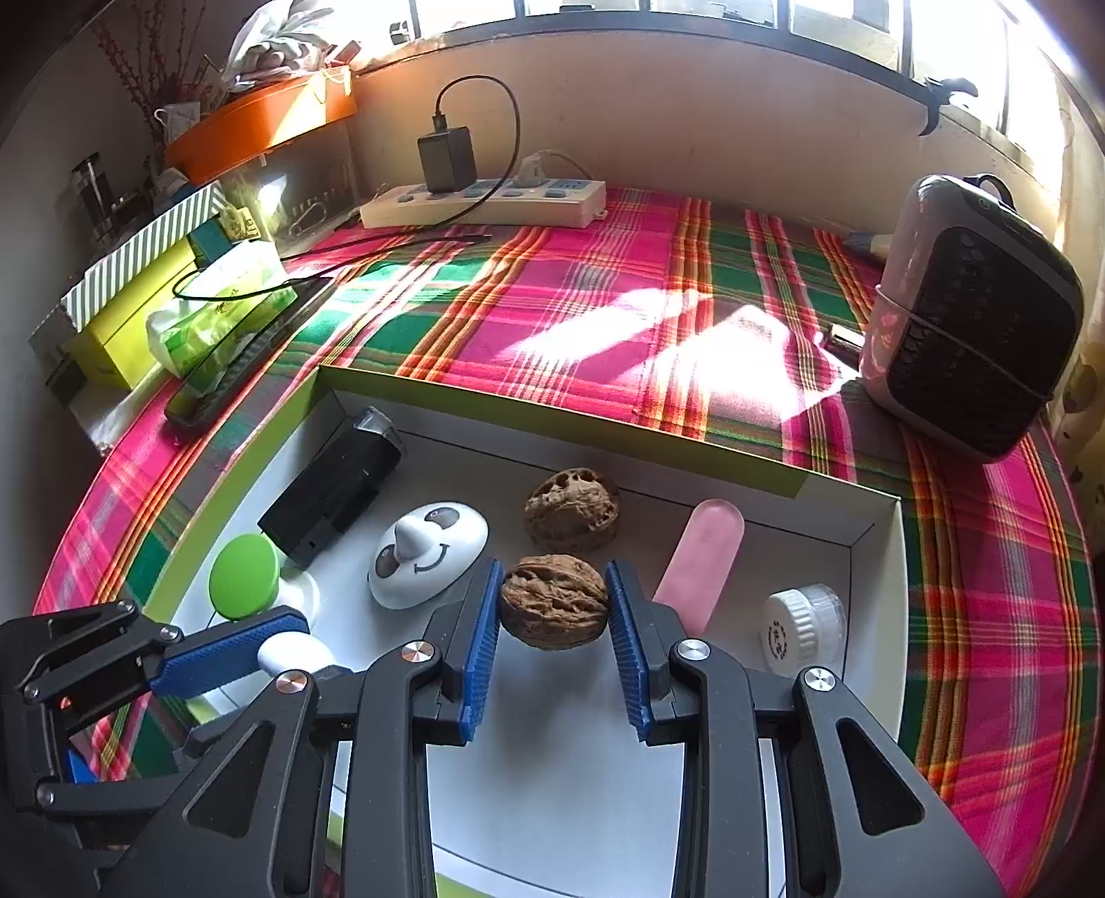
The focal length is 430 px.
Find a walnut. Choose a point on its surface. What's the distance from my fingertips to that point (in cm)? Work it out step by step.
Where the fingertips would meet: pixel (552, 580), depth ≈ 12.9 cm
Walnut: pixel (554, 603), depth ≈ 10.2 cm
Ahead = object depth − fingertip depth = 10.2 − 12.9 = -2.7 cm
Right of the fingertips ≈ 0.0 cm
Down from the fingertips ≈ -0.1 cm
Straight-line distance = √(ahead² + right² + down²) = √((-2.7)² + 0.0² + (-0.1)²) = 2.7 cm
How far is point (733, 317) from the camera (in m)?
0.23
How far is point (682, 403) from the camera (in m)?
0.18
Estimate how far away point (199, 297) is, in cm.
23.9
